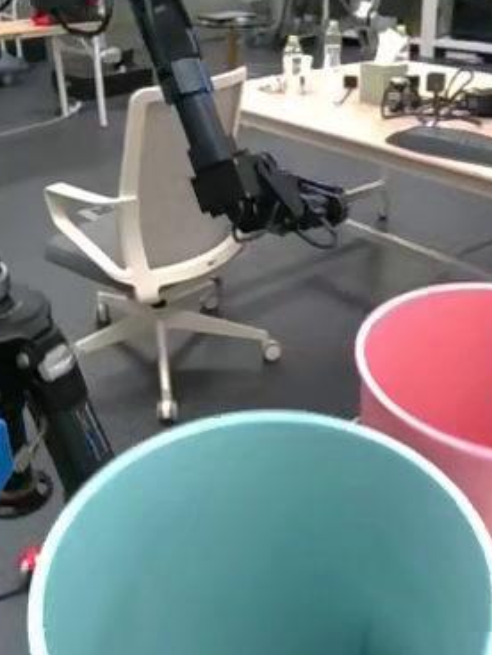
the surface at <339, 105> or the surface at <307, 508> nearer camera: The surface at <307, 508>
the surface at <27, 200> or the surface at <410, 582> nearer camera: The surface at <410, 582>
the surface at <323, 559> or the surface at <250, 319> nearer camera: The surface at <323, 559>
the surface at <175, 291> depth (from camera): 2.08 m
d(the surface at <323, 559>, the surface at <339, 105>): 2.00 m
